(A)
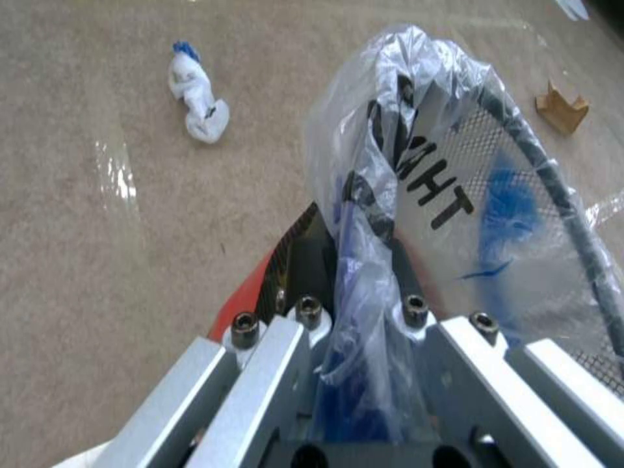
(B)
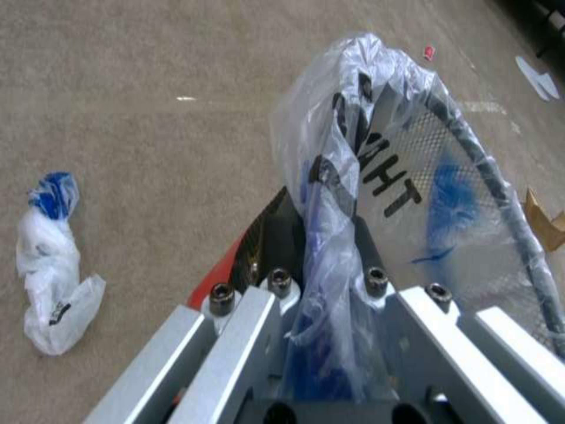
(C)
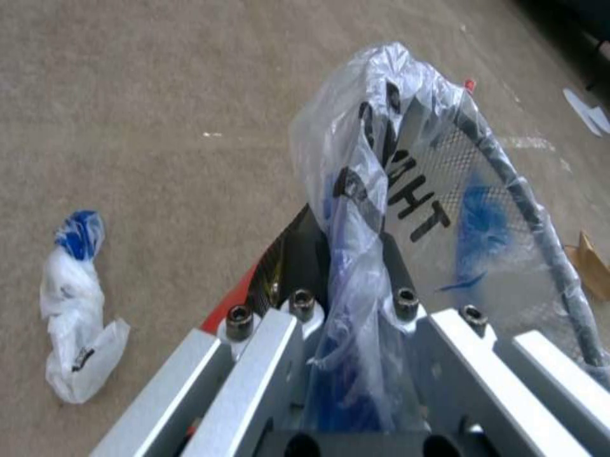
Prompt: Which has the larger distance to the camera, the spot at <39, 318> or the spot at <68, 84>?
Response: The spot at <68, 84> is the farther one.

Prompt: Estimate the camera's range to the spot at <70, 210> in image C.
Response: Roughly 43.2 cm.

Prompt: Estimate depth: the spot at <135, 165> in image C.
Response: 50.2 cm or so.

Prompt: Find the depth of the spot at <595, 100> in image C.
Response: Depth: 175.2 cm.

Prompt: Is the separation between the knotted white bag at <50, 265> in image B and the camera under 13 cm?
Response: No.

